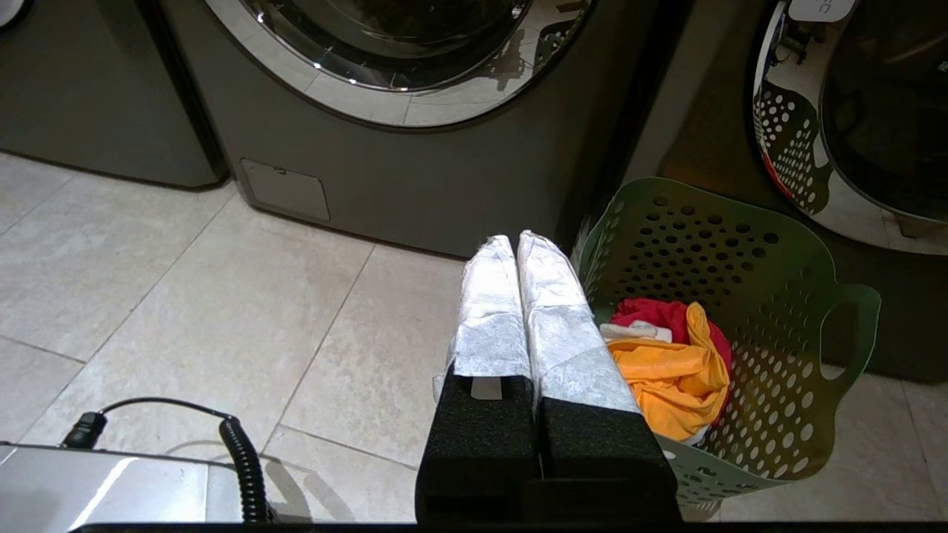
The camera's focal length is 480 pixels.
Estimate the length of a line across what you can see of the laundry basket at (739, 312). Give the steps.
Real span ≈ 39.0 cm
Opposite edges: (680, 183), (813, 473)
Apparent span = √((813 − 680)² + (473 − 183)²) = 319 px
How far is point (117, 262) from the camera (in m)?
0.92
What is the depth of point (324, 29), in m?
0.70
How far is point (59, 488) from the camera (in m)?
0.42
